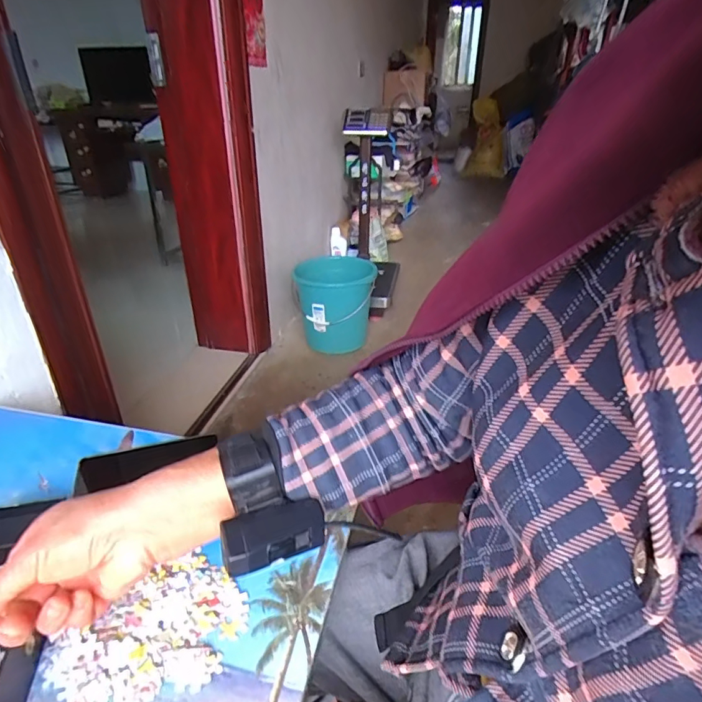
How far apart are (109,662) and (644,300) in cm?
43.6

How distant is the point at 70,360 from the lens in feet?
3.121

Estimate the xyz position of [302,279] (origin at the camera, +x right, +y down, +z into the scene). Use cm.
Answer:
(-17.9, -26.3, 171.5)

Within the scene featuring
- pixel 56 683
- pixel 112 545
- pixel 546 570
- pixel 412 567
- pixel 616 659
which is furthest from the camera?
pixel 412 567

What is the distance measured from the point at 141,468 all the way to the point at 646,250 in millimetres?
568

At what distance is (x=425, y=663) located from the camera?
336mm

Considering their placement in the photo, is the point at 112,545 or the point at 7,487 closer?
the point at 112,545

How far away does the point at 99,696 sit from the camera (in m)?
0.344

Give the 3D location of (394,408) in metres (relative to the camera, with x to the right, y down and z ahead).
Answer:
(0.033, 0.045, 0.362)

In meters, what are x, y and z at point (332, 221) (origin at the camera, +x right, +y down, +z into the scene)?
(-0.107, -0.728, 2.639)

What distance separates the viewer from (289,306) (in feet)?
6.636

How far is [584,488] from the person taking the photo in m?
0.204

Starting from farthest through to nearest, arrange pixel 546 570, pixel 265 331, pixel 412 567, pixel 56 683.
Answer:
pixel 265 331
pixel 412 567
pixel 56 683
pixel 546 570

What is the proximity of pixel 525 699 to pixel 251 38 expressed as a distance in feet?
4.803

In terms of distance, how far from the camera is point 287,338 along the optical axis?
189.7 cm

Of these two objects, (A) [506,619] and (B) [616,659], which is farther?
(A) [506,619]

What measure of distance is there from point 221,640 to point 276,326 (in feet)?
5.318

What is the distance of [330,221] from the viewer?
2.627 meters

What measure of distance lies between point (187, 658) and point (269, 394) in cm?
114.1

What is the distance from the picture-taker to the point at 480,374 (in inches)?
11.02

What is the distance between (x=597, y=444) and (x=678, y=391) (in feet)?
0.235

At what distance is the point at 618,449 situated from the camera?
19.3 cm

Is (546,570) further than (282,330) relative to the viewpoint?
No
